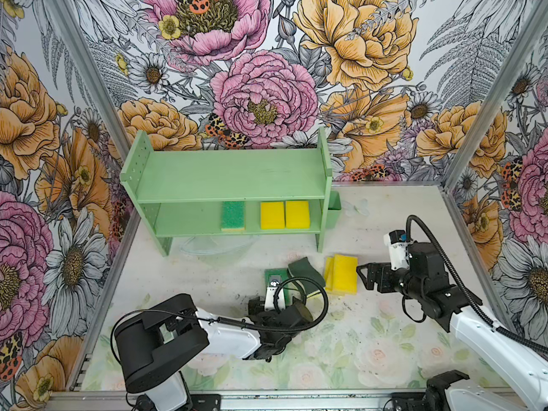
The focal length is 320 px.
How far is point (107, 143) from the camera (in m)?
1.045
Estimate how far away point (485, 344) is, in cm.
51.8
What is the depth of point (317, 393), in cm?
78.0
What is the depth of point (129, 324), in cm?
48.0
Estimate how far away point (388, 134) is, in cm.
111.7
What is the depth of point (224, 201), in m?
0.997
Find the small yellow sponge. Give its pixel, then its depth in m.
(272, 213), 0.951 m
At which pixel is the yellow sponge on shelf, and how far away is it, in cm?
(297, 212), 95.6 cm
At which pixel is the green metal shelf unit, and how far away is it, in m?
(172, 204), 1.013 m
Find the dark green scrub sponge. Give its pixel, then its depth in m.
(302, 265), 0.962 m
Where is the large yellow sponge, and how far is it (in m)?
(341, 279), 0.916 m
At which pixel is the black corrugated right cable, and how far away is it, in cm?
(509, 336), 50.5 cm
